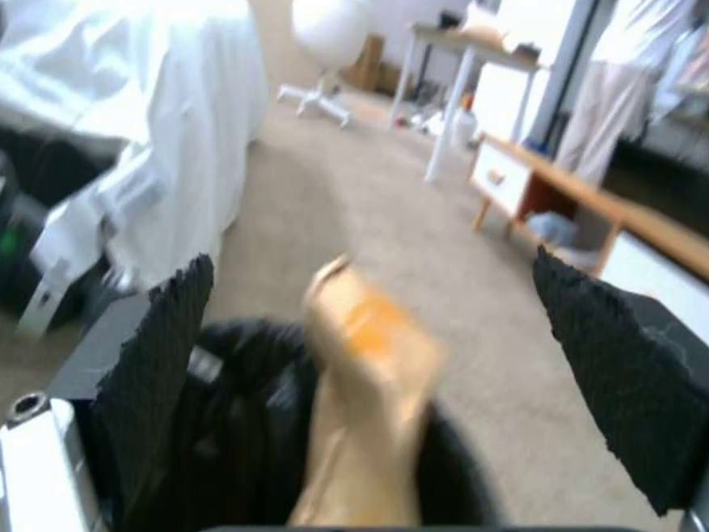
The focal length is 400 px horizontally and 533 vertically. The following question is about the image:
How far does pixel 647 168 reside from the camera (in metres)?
1.653

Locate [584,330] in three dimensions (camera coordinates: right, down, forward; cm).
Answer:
(5.9, 1.2, 10.2)

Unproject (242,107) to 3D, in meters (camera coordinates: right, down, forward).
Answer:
(-0.393, -0.418, 1.378)

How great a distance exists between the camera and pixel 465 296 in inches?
59.22

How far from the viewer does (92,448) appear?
0.224 ft

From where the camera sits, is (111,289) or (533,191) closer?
(111,289)

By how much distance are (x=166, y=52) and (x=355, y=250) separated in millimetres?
976

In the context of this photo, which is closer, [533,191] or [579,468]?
[579,468]

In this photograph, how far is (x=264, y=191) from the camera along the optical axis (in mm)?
1658

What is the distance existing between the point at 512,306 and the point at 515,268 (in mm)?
397

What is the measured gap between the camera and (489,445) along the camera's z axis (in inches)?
36.06

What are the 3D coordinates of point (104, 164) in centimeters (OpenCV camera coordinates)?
(-36.2, -11.0, 55.9)

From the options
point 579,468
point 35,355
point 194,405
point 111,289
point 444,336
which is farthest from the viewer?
point 444,336

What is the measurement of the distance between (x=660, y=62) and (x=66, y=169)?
102.18 inches

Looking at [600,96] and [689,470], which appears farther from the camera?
[600,96]

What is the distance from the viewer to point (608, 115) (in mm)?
2243

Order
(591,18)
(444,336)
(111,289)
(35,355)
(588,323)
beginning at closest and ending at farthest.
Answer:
(588,323) < (111,289) < (35,355) < (444,336) < (591,18)

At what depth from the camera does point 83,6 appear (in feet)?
1.747

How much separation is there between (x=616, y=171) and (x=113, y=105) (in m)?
1.969

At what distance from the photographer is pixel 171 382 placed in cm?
9.4

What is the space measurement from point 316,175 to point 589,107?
1631mm

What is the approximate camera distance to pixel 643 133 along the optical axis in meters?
2.222

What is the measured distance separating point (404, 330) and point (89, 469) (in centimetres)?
17.2
